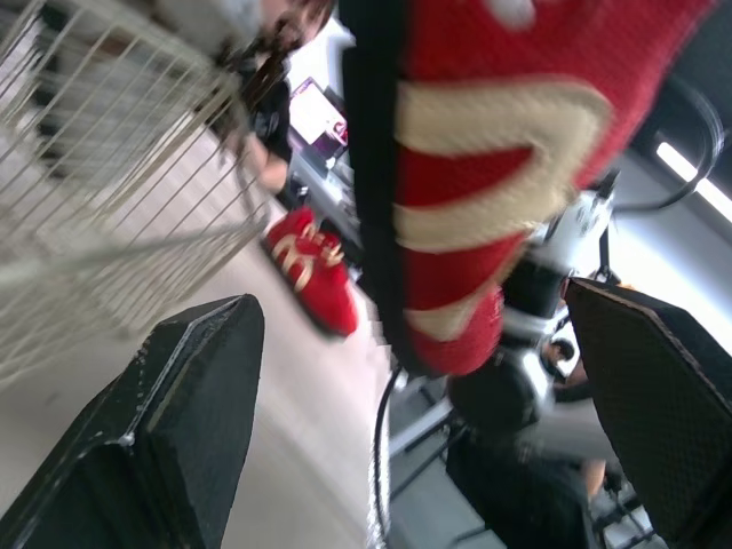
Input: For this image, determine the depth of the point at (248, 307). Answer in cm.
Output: 9.1 centimetres.
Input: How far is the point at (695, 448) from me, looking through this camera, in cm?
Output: 6.2 centimetres.
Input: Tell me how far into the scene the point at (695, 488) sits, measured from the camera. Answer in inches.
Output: 2.5 inches.
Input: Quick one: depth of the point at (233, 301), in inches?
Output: 3.5 inches.
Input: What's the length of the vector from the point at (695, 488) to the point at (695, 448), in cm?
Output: 0.6 centimetres.
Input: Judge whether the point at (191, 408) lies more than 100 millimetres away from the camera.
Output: No.
